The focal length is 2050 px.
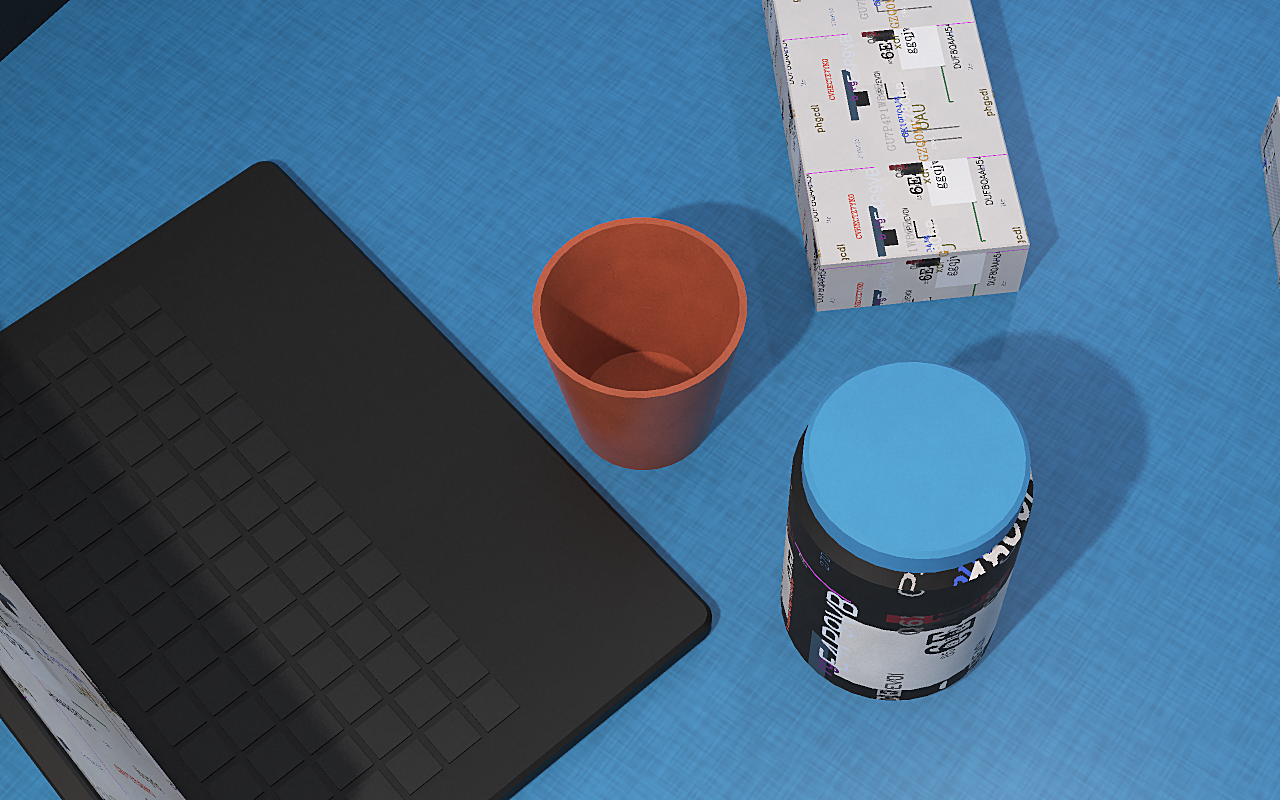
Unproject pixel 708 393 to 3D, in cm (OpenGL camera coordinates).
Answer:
(2.7, 0.3, -80.9)

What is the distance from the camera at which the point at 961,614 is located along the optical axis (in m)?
0.740

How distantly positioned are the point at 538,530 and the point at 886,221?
200mm

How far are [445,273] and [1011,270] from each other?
0.817ft

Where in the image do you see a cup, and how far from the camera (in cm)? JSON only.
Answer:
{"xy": [640, 336], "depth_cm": 87.9}

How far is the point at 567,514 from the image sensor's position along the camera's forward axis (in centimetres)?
83.8

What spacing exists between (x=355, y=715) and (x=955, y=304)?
12.45 inches

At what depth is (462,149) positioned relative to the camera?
3.113ft

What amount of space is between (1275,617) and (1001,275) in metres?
0.185

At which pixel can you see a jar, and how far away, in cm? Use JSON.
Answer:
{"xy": [903, 528], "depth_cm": 70.3}

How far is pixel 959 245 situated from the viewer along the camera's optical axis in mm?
870

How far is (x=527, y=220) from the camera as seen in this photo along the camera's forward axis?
92.8cm

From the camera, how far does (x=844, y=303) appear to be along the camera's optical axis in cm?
89.5

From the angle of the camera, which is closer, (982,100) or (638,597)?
(638,597)

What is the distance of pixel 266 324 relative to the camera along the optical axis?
88.8 centimetres

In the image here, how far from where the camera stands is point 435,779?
782 millimetres

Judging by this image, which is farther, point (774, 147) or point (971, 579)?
point (774, 147)

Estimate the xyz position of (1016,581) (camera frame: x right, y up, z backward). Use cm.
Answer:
(15.3, -7.4, -83.2)
